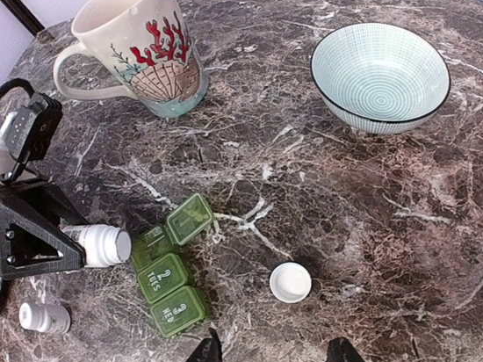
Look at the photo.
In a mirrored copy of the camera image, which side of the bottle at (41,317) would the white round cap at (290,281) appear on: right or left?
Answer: Left.
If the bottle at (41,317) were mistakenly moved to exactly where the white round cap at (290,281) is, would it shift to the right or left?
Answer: Right.
